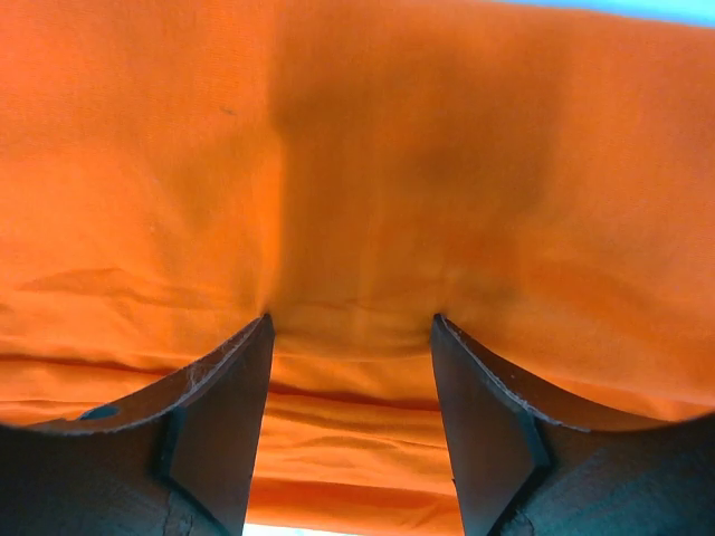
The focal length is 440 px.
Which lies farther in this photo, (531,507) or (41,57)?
(41,57)

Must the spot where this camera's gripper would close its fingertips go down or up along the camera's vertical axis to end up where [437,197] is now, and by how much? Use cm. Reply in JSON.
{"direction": "up", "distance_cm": 4.1}

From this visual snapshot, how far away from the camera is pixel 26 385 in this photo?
165mm

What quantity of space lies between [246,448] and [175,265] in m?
0.061

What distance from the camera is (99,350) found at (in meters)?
0.158

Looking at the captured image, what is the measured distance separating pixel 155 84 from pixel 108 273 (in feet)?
0.211

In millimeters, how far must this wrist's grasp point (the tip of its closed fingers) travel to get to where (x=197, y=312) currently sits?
53

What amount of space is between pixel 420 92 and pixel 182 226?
0.079m

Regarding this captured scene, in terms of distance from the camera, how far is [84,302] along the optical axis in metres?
0.146

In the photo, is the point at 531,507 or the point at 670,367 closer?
the point at 531,507

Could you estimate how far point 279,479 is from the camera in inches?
7.73

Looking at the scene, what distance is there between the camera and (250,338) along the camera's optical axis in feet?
0.406

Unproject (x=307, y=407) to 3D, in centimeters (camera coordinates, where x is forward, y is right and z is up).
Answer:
(16.7, -1.8, -5.3)

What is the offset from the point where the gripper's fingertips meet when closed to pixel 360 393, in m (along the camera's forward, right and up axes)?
(0.017, 0.004, -0.027)

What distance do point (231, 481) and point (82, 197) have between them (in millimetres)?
92

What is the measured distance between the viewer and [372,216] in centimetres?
12.7

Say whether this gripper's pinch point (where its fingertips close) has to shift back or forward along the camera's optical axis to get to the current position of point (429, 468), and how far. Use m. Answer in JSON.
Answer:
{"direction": "forward", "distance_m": 0.032}

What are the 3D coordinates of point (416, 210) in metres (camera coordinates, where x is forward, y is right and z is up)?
(0.126, 0.017, 0.017)

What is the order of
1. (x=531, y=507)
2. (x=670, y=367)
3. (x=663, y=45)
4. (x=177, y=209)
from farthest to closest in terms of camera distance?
(x=670, y=367)
(x=177, y=209)
(x=663, y=45)
(x=531, y=507)

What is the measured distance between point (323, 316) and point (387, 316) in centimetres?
2.1

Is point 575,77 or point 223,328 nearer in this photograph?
point 575,77

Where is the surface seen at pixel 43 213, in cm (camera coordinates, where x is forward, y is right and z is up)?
(13.1, -9.5, 1.7)

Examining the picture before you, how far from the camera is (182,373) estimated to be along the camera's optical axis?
0.321 ft

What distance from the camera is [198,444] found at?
81 millimetres

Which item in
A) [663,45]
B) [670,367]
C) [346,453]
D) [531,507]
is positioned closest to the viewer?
[531,507]

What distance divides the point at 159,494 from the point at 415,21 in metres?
0.108

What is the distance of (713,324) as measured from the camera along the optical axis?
0.140 metres
